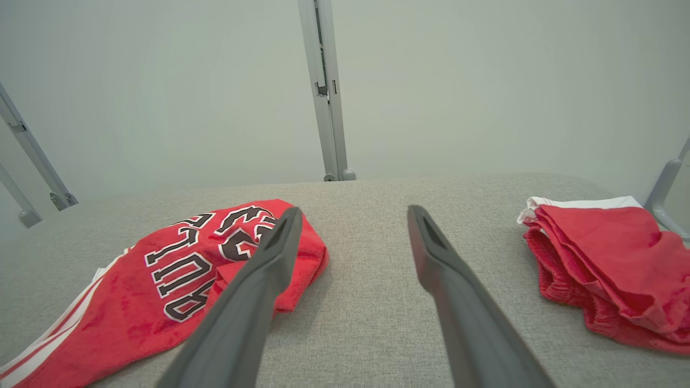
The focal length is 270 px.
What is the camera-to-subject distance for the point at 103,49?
26.90 inches

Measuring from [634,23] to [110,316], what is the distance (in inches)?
40.91

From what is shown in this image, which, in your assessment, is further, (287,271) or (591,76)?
(591,76)

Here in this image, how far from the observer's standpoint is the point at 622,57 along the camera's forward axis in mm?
590

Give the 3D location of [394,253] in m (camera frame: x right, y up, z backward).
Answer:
(0.056, -0.069, -0.306)

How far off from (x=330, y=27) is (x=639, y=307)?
2.308ft

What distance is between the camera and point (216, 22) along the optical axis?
2.091 feet

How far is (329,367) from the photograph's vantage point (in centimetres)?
21.1

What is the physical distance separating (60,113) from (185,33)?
0.53m

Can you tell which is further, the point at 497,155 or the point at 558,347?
the point at 497,155

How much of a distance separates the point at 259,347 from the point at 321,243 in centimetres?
20.2

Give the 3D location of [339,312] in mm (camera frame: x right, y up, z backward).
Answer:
(-6, -111, -249)

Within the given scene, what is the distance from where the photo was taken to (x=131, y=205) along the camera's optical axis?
0.49m

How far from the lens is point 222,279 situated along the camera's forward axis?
0.760ft

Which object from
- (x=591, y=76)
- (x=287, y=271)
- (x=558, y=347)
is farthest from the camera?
(x=591, y=76)

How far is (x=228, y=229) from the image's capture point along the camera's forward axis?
0.26 m

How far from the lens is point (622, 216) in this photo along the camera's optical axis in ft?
0.88

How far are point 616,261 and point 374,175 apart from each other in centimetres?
62.5

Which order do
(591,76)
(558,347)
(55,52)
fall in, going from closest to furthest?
(558,347)
(591,76)
(55,52)

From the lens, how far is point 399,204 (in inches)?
15.63

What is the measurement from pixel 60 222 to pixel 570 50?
1.13 meters

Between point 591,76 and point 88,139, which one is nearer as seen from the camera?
point 591,76

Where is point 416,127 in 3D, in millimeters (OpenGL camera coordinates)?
(194, 181, -729)
